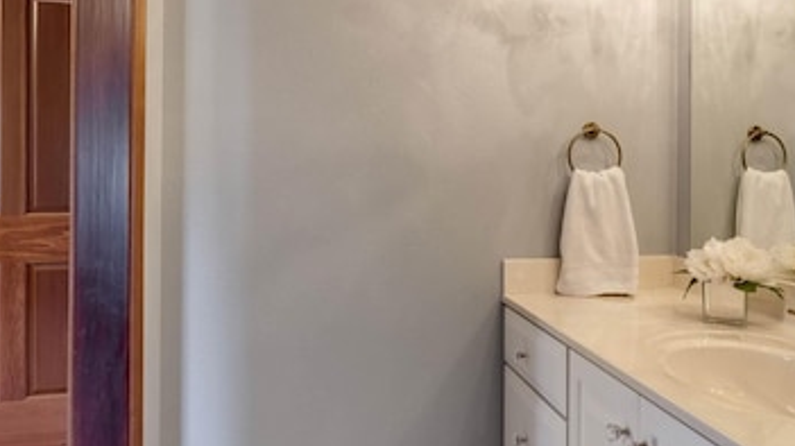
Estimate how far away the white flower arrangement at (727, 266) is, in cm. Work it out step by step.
Edge pixels: (683, 263), (783, 274)
Actual span ≈ 24.7 cm
Apparent span = √((783 − 683)² + (274 − 263)²) = 101 px
Focal length ≈ 620 px
Depth = focal length × actual span ÷ apparent span = 620 × 24.7 ÷ 101 = 151.6 cm
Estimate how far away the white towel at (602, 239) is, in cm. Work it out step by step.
Edge pixels: (602, 168), (597, 296)
Actual span ≈ 38.4 cm
Apparent span = √((602 − 597)² + (296 − 168)²) = 128 px
Depth = focal length × actual span ÷ apparent span = 620 × 38.4 ÷ 128 = 186.0 cm
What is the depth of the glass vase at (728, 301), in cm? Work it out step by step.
Edge pixels: (701, 303), (749, 303)
Actual span ≈ 12.2 cm
Apparent span = 749 − 701 = 48 px
Depth = focal length × actual span ÷ apparent span = 620 × 12.2 ÷ 48 = 157.6 cm
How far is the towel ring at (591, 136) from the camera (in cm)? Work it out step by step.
Edge pixels: (565, 150), (623, 150)
Actual span ≈ 18.1 cm
Apparent span = 623 − 565 = 58 px
Depth = focal length × actual span ÷ apparent span = 620 × 18.1 ÷ 58 = 193.5 cm
